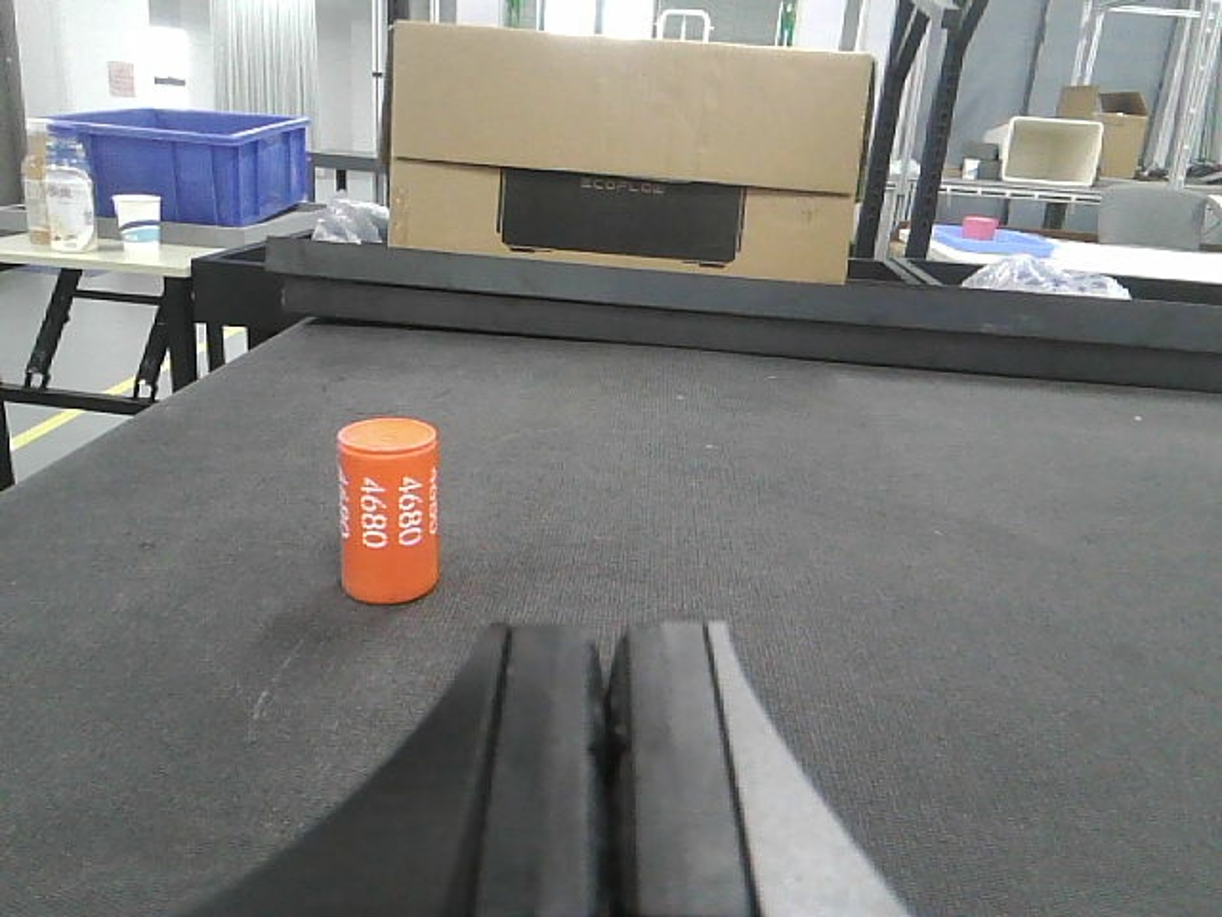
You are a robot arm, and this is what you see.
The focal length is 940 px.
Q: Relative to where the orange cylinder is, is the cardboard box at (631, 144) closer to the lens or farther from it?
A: farther
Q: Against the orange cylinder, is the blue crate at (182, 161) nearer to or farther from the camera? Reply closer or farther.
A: farther
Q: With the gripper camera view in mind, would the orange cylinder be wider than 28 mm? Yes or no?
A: yes
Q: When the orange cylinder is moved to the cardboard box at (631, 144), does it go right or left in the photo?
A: right
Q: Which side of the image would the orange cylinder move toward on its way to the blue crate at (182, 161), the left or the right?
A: left
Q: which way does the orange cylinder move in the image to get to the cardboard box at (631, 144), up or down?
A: up
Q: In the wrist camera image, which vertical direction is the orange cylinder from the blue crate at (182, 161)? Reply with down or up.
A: down
